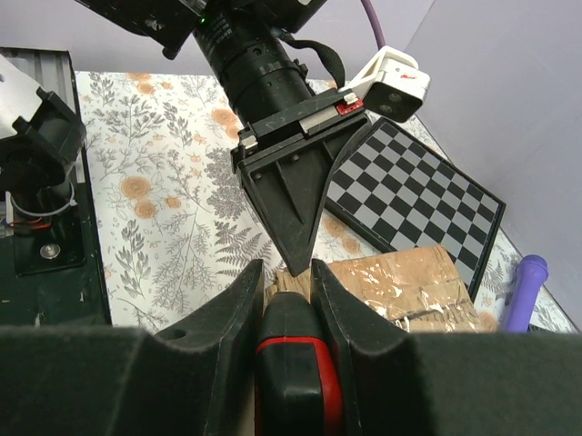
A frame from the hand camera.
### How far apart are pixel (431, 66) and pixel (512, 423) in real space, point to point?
roughly 94.4 centimeters

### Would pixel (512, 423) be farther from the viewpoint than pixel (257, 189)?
no

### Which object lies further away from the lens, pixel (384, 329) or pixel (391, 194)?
pixel (391, 194)

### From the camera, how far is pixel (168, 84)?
roughly 64.6 centimeters

